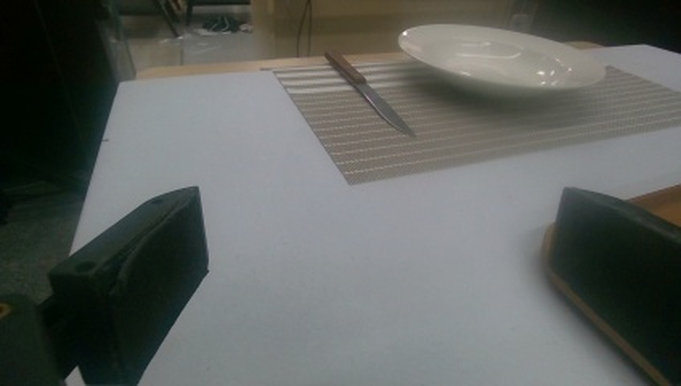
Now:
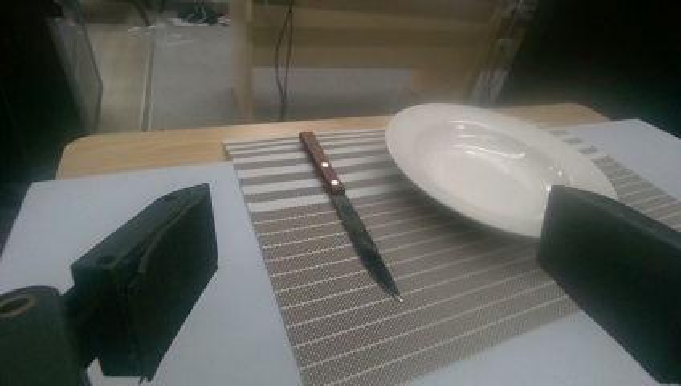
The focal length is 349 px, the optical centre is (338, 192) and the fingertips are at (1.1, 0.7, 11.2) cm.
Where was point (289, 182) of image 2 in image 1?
[320, 80]
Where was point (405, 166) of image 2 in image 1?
[417, 55]
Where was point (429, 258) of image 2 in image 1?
[438, 117]
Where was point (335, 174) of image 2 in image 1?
[357, 71]
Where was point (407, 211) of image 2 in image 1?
[419, 94]
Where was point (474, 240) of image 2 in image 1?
[477, 109]
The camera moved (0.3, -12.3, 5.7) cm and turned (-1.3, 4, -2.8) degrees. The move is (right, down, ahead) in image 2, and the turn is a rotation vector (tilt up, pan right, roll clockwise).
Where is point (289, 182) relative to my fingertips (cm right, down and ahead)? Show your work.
In image 1: (320, 80)
Lens distortion: small
Without the rotation = (320, 80) rotated by (1.3, -4, 2.8) degrees = (301, 69)
Parallax in y = 69 - 182 = -113 px
Pixels from centre = 69 - 192 = -123 px
Depth = (focal length * move down - pixels from centre * move ahead) / parallax = (349 * (-12.3) - (-123) * 5.7) / (-113) = (-4292.7 - (-701.1)) / (-113) = -3591.6 / (-113) = 31.8 cm
Right of the camera = (x - centre x) * depth / focal length = (289 - 338) * 31.8 / 349 = -4.5 cm
Down from the camera = (y - centre y) * depth / focal length = (182 - 192) * 31.8 / 349 = -0.9 cm
From the fingertips = (right, down, depth) - fingertips = (-4.5, -0.9, 31.8) - (1.1, 0.7, 11.2) = (-5.6, -1.6, 20.6) cm
Between the fingers? no
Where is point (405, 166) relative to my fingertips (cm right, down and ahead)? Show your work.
In image 1: (417, 55)
Lens distortion: small
Without the rotation = (417, 55) rotated by (1.3, -4, 2.8) degrees = (399, 51)
Parallax in y = 51 - 166 = -115 px
Pixels from centre = 51 - 192 = -141 px
Depth = (focal length * move down - pixels from centre * move ahead) / parallax = (349 * (-12.3) - (-141) * 5.7) / (-115) = (-4292.7 - (-803.7)) / (-115) = -3489 / (-115) = 30.3 cm
Right of the camera = (x - centre x) * depth / focal length = (405 - 338) * 30.3 / 349 = 5.8 cm
Down from the camera = (y - centre y) * depth / focal length = (166 - 192) * 30.3 / 349 = -2.3 cm
From the fingertips = (right, down, depth) - fingertips = (5.8, -2.3, 30.3) - (1.1, 0.7, 11.2) = (4.7, -3.0, 19.1) cm
Between the fingers? no
